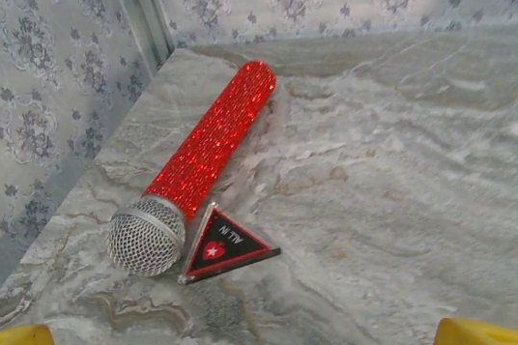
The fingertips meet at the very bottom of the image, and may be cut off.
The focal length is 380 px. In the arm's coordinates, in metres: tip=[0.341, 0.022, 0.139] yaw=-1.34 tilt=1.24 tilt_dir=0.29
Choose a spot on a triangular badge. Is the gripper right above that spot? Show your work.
Triangular badge: pixel (223, 246)
Spot straight below the gripper: below the image
Gap right in the image ≈ -0.031 m
Gap up in the image ≈ 0.120 m
Image right, in the arm's axes = (cos(yaw), sin(yaw)) = (cos(-1.34), sin(-1.34)) = (0.229, -0.973)
Image up, in the arm's axes = (-sin(yaw), cos(yaw)) = (0.973, 0.229)
Move = gap right × image right + gap up × image up = -0.031 × (0.229, -0.973) + 0.120 × (0.973, 0.229) = (0.110, 0.058) m
Target = tip + move = (0.341, 0.022) + (0.110, 0.058) = (0.451, 0.080) m
Length of the move = √(0.110² + 0.058²) = 0.124 m
Lined up (within 0.02 m)? 0.124 ≥ 0.02, so no
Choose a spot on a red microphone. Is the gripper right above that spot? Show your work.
Red microphone: pixel (202, 157)
Spot straight below the gripper: below the image
Gap right in the image ≈ -0.043 m
Gap up in the image ≈ 0.183 m
Image right, in the arm's axes = (cos(yaw), sin(yaw)) = (cos(-1.34), sin(-1.34)) = (0.229, -0.973)
Image up, in the arm's axes = (-sin(yaw), cos(yaw)) = (0.973, 0.229)
Move = gap right × image right + gap up × image up = -0.043 × (0.229, -0.973) + 0.183 × (0.973, 0.229) = (0.168, 0.084) m
Target = tip + move = (0.341, 0.022) + (0.168, 0.084) = (0.509, 0.106) m
Length of the move = √(0.168² + 0.084²) = 0.188 m
Lined up (within 0.02 m)? 0.188 ≥ 0.02, so no
